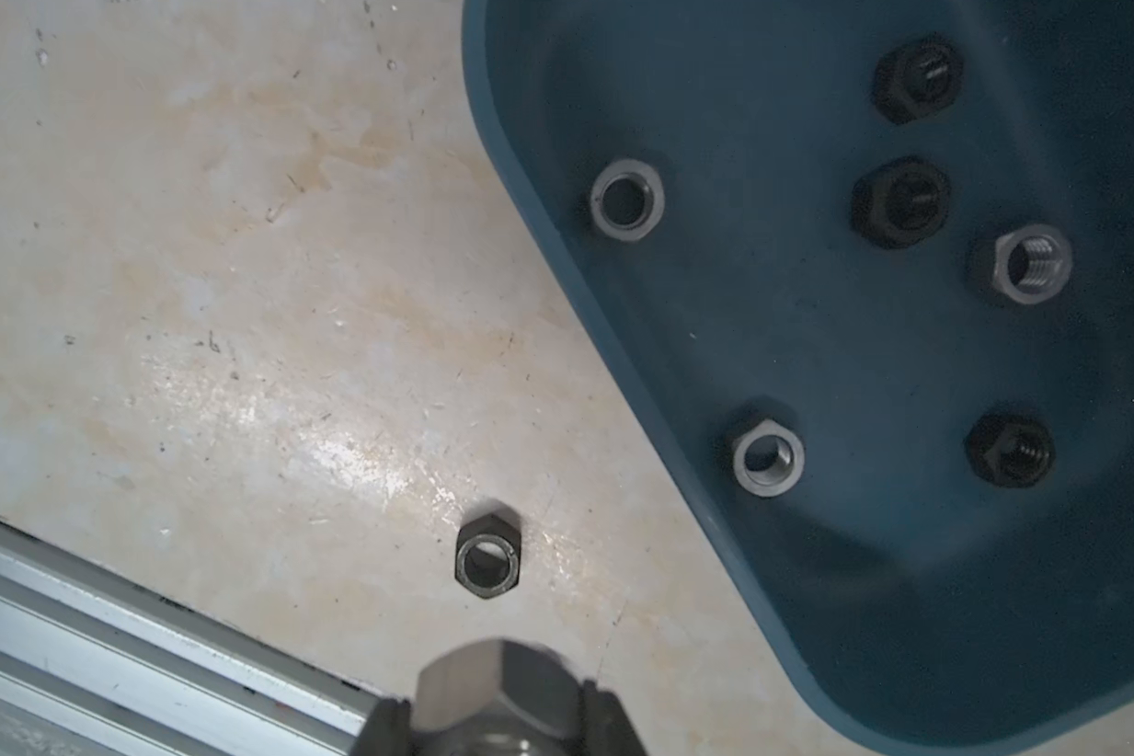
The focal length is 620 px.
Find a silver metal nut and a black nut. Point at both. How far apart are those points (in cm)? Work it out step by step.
Silver metal nut: at (627, 200), depth ≈ 20.7 cm
Black nut: at (915, 85), depth ≈ 19.4 cm
Difference in the image plane ≈ 9.3 cm
Depth difference = 20.7 - 19.4 = 1.3 cm
Distance = √(difference in the image plane² + depth difference²) = √(9.3² + 1.3²) = 9.4 cm
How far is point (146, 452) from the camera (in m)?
0.234
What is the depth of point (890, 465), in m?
0.222
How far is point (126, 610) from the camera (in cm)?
24.5
